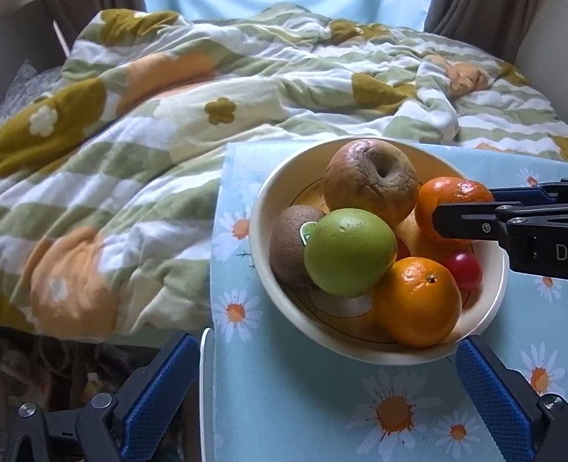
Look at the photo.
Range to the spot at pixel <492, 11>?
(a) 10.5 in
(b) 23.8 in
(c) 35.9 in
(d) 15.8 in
c
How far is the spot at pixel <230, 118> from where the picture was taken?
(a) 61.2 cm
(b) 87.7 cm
a
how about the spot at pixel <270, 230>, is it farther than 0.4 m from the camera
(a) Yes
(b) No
b
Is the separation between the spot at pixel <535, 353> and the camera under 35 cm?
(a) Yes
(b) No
a
